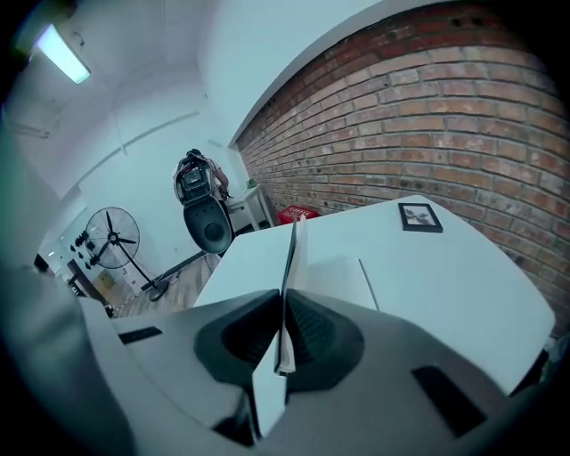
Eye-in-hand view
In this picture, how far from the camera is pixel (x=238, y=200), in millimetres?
1274 mm
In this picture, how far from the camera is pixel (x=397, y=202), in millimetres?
402 mm
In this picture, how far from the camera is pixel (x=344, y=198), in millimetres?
757 mm
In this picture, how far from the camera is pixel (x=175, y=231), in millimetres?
1752 mm
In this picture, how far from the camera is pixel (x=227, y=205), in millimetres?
1293 mm
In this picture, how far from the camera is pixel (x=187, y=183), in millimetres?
964 mm
